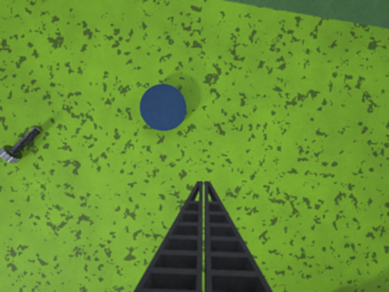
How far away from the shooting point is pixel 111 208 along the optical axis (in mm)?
317

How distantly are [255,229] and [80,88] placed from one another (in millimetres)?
295

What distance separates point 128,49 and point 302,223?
32.3 centimetres

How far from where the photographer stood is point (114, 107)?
0.309 meters

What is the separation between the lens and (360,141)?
1.038 feet

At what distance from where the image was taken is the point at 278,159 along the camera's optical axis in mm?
316

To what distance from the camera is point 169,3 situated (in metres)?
0.301

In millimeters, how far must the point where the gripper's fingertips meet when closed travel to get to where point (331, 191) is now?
244

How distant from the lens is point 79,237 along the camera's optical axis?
0.319m

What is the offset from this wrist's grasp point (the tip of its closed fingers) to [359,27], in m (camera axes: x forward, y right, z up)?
(0.150, 0.206, 0.177)

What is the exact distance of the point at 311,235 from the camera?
324 mm

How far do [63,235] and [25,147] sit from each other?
12.5 centimetres

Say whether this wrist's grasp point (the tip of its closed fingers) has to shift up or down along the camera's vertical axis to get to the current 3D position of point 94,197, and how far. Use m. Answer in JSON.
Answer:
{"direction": "down", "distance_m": 0.044}

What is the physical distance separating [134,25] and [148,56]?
0.042 meters

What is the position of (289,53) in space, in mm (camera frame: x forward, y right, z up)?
(307, 121, 119)

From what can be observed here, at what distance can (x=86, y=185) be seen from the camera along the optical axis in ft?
1.033

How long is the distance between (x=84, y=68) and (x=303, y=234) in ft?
1.189

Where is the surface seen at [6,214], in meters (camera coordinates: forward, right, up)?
(0.316, -0.248, -0.091)

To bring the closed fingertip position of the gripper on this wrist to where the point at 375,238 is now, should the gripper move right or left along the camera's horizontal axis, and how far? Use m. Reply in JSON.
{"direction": "right", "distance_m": 0.240}

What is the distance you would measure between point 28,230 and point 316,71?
0.432 meters

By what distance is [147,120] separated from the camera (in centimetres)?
28.9

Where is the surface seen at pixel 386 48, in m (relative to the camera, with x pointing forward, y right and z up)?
(0.309, 0.248, 0.126)
